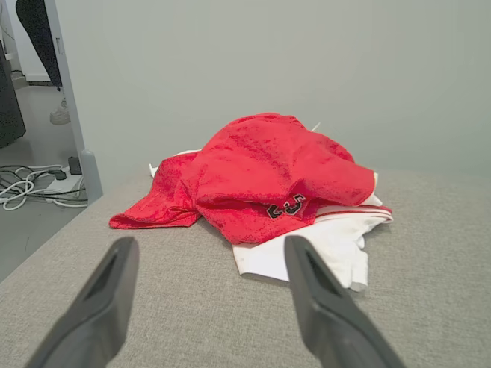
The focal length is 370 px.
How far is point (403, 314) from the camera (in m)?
0.24
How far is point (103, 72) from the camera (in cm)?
83.2
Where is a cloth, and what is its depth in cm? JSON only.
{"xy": [271, 169], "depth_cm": 34.1}
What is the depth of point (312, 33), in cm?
67.3
